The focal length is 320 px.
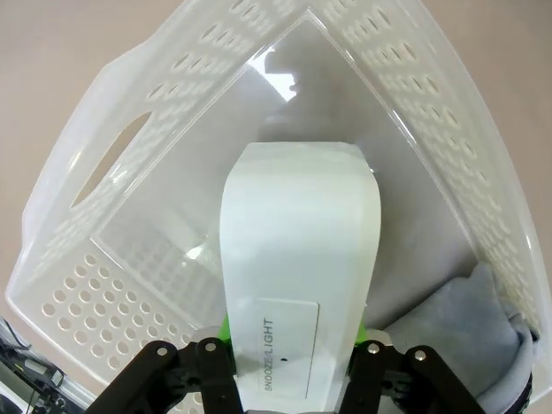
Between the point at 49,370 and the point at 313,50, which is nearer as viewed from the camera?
the point at 313,50

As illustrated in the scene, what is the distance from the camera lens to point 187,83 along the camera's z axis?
0.111 m

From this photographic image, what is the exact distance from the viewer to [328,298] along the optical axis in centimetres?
9.2

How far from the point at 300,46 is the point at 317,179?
8.1cm

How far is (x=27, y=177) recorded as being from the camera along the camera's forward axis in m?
0.177

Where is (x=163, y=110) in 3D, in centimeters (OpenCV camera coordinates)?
(-4.4, -3.8, 11.6)

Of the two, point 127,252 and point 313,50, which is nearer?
point 313,50

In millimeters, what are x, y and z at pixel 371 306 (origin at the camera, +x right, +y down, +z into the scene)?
(63, 65, 196)

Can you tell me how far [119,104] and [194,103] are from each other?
0.064m

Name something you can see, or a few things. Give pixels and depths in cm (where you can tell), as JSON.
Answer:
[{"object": "basket", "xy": [433, 92]}, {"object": "small white box", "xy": [301, 258], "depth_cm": 8.7}]

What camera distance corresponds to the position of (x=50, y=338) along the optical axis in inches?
5.28

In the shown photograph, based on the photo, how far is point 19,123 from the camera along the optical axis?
0.160 metres

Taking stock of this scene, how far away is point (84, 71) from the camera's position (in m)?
0.146

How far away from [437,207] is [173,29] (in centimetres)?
15.5

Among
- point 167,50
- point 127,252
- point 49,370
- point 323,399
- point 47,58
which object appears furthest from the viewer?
point 49,370

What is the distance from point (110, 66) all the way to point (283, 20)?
82 mm

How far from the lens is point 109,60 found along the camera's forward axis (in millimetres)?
143

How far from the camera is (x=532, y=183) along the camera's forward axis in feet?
0.501
